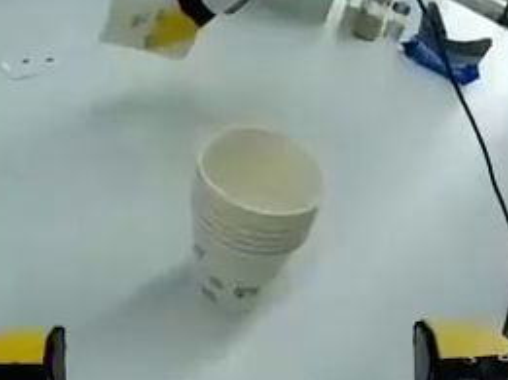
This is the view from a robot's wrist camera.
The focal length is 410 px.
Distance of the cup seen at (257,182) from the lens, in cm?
25.7 centimeters
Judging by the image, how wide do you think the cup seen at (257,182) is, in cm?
6.4 centimeters
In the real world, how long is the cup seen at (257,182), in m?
0.115 meters
